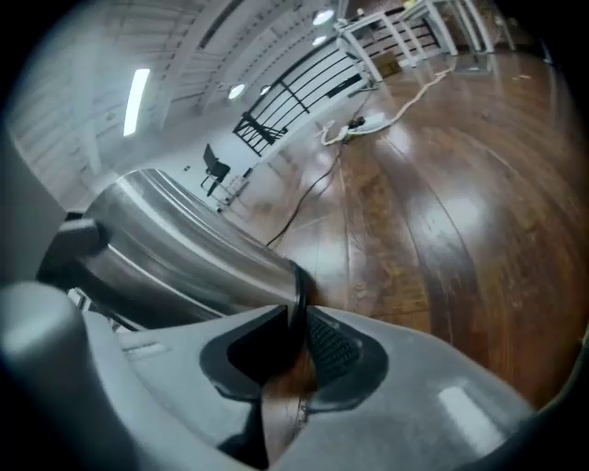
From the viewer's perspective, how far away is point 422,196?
0.18m

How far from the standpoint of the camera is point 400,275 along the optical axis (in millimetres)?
154

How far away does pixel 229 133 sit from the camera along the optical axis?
374.5 cm

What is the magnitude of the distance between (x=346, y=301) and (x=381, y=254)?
87mm

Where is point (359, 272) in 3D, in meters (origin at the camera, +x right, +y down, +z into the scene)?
(0.094, 0.056, 0.198)

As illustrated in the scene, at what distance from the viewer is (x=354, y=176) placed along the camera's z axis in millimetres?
330

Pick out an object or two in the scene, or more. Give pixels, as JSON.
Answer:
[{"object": "black ring", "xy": [299, 273]}]

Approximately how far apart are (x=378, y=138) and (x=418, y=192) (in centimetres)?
28.5

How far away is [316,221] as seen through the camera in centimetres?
33.8

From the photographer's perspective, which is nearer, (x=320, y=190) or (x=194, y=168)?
(x=320, y=190)

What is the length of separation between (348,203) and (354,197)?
0.83 inches

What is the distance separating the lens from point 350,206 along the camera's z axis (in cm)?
28.5

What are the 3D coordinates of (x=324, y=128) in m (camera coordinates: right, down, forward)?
(0.194, -0.790, 0.854)

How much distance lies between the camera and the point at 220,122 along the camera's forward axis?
3505 millimetres

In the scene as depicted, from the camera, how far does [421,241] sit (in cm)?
15.3

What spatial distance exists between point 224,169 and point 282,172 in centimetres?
167.8

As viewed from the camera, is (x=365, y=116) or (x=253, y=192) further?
(x=253, y=192)

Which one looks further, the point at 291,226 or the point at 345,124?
the point at 345,124
